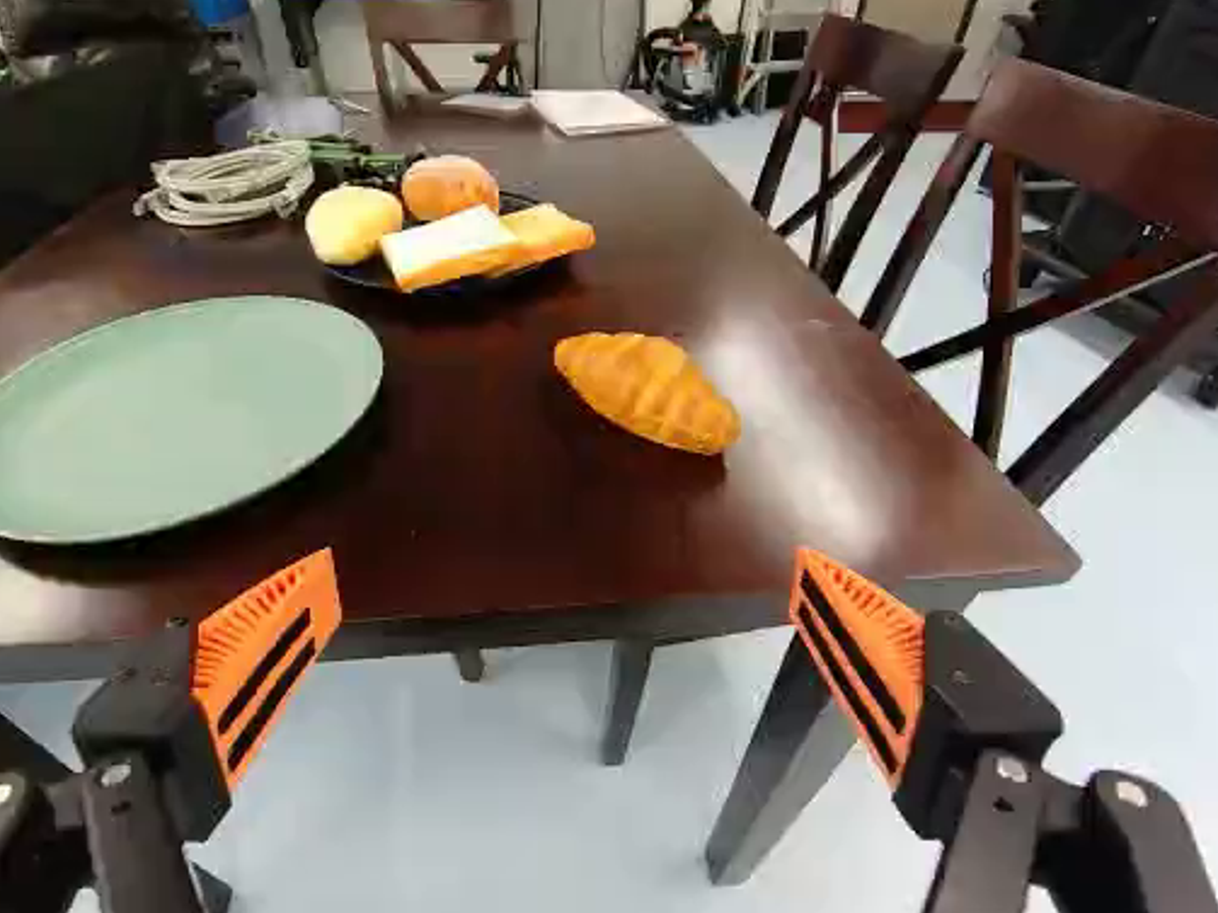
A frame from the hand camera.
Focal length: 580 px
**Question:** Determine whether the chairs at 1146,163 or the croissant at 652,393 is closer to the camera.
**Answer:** The croissant

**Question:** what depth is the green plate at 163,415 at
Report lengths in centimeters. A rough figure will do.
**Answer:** 37 cm

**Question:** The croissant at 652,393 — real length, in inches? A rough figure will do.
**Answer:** 5 in

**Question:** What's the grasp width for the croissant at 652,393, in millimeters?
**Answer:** 66 mm

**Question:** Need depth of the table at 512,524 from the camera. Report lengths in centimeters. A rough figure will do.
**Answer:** 31 cm

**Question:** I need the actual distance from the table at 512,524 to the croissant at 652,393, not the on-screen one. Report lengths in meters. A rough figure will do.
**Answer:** 0.12 m

